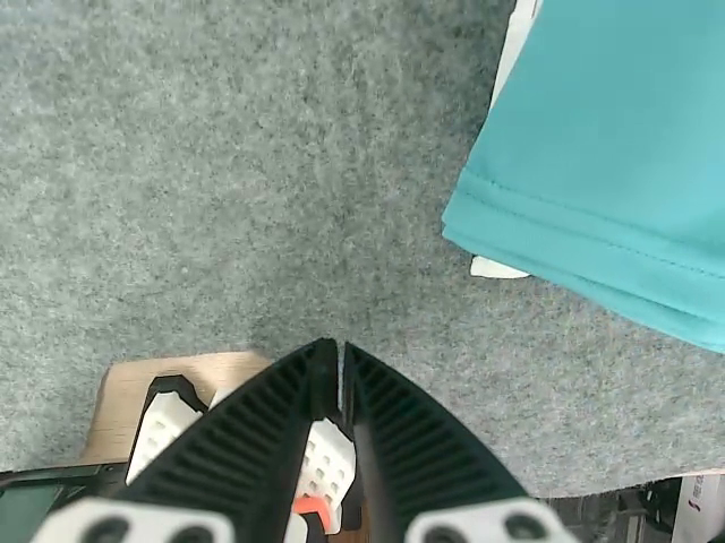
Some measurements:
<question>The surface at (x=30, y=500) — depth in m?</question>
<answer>About 0.265 m</answer>
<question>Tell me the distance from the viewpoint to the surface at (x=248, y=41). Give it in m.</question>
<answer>About 0.175 m</answer>
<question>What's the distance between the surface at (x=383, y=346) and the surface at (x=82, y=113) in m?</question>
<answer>About 0.150 m</answer>
